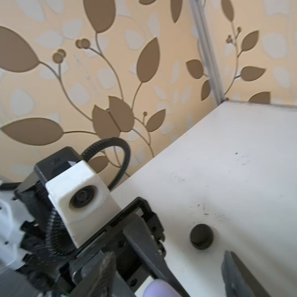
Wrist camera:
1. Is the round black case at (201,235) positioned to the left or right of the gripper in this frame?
Right
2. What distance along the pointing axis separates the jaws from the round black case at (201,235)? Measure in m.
About 0.20 metres
